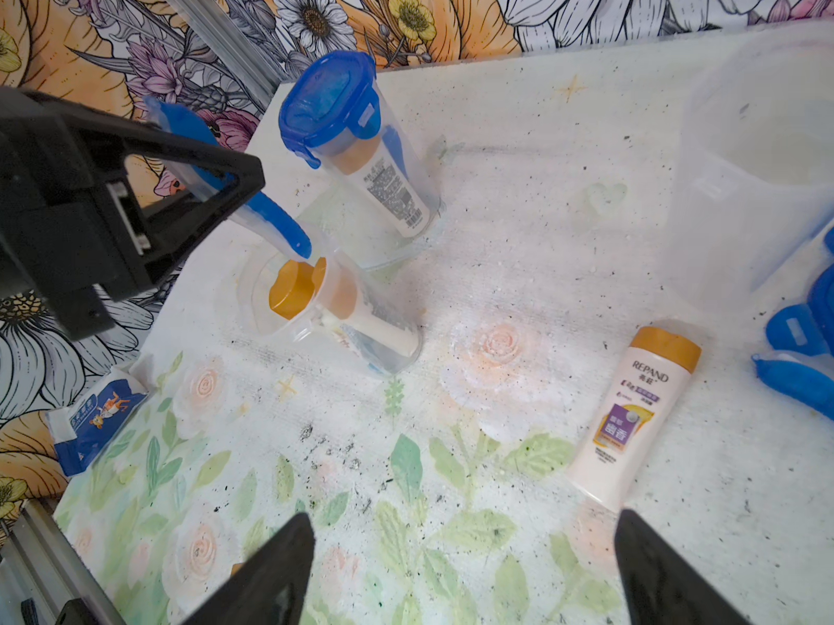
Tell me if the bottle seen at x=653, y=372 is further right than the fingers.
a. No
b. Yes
b. Yes
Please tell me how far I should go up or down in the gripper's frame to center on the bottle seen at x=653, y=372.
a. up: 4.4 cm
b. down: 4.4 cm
b. down: 4.4 cm
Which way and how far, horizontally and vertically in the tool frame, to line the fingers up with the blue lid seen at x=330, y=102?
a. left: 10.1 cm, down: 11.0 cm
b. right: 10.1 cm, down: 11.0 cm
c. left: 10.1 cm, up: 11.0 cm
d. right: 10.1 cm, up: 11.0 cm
c. left: 10.1 cm, up: 11.0 cm
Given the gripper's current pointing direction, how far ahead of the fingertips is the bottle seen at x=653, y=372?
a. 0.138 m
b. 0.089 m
a. 0.138 m
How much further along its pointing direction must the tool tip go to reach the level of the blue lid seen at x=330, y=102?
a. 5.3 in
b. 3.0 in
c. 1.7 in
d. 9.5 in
d. 9.5 in
